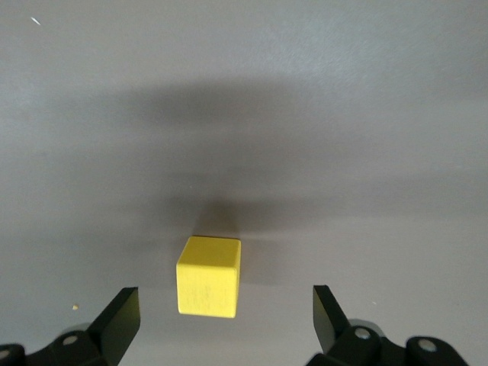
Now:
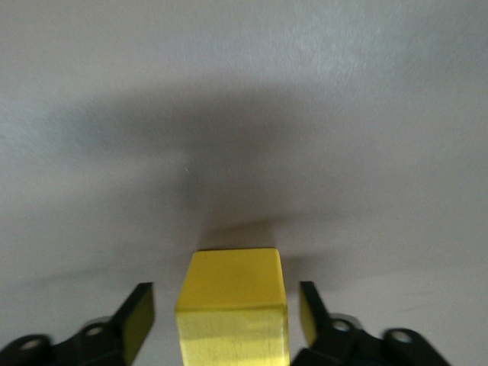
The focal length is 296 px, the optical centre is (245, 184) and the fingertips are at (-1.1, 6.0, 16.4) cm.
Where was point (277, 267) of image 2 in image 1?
[238, 251]
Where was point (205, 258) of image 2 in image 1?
[196, 240]
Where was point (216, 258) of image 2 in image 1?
[203, 241]
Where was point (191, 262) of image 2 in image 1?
[187, 241]
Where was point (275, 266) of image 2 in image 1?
[237, 249]
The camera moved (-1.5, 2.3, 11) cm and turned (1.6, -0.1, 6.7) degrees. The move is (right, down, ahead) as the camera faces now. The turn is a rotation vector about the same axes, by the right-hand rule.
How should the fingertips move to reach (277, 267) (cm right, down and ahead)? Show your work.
Same point in image 1: (238, 251)
Lens distortion: small
Without the rotation = (238, 251) rotated by (-1.6, 0.1, -6.7) degrees = (247, 260)
Parallax in x = 247 − 277 = -30 px
Pixels from centre = 247 − 245 = 2 px
Depth = (focal length × move right − pixels from centre × move ahead) ÷ parallax = (296 × (-1.5) − 2 × 11) ÷ (-30) = (-444 − 22) ÷ (-30) = -466 ÷ (-30) = 15.5 cm
Right of the camera = (x − centre x) × depth ÷ focal length = (277 − 245) × 15.5 ÷ 296 = 1.7 cm
Down from the camera = (y − centre y) × depth ÷ focal length = (267 − 184) × 15.5 ÷ 296 = 4.3 cm
Offset = (right, down, depth) − fingertips = (1.7, 4.3, 15.5) − (-1.1, 6.0, 16.4) = (2.8, -1.7, -0.9) cm
Would the fingertips close on that exact spot? maybe
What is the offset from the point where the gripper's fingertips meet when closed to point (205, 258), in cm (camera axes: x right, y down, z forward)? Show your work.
Same point in image 1: (196, 240)
Lens distortion: small
Without the rotation = (196, 240) rotated by (-1.6, 0.1, -6.7) degrees = (204, 254)
Parallax in y = 254 − 258 = -4 px, too small to triangulate
Estimated depth ≈ 16.1 cm
Right of the camera = (x − centre x) × depth ÷ focal length = (205 − 245) × 16.1 ÷ 296 = -2.2 cm
Down from the camera = (y − centre y) × depth ÷ focal length = (258 − 184) × 16.1 ÷ 296 = 4.0 cm
Offset = (right, down, depth) − fingertips = (-2.2, 4.0, 16.1) − (-1.1, 6.0, 16.4) = (-1.1, -2.0, -0.3) cm
Would the fingertips close on that exact spot? no
